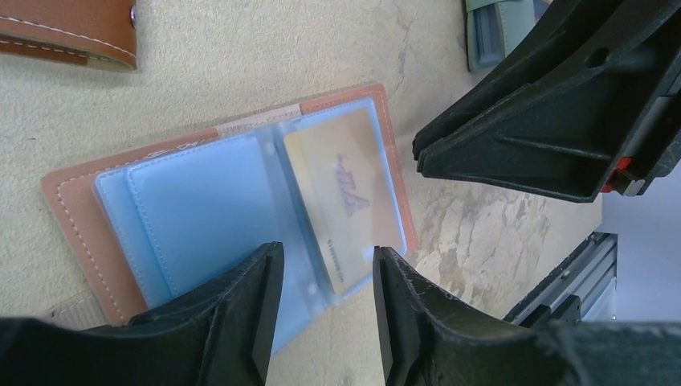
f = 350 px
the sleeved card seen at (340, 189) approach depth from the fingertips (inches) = 1.5
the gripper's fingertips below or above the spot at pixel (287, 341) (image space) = above
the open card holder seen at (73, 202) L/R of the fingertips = left
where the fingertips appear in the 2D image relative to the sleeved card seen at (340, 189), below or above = below
